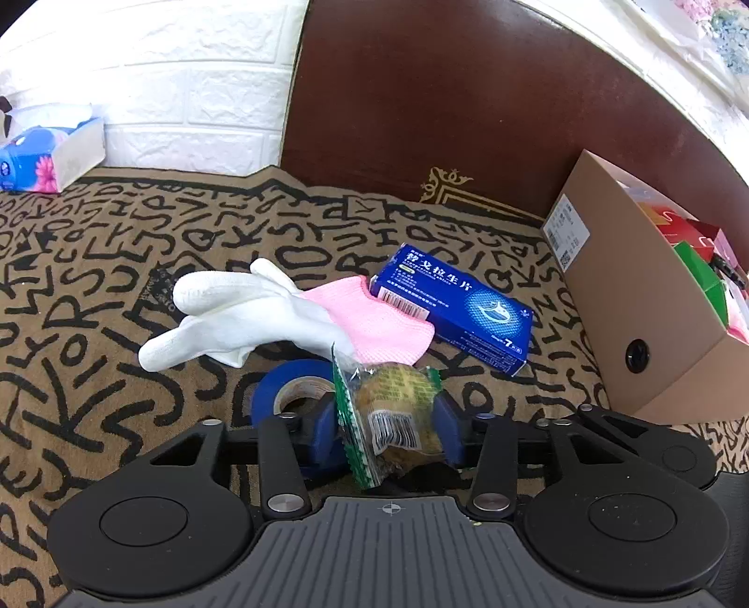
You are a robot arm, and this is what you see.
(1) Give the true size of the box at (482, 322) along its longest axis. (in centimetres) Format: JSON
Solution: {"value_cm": 10.9}
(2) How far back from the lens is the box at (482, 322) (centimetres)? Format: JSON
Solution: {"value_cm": 22.2}
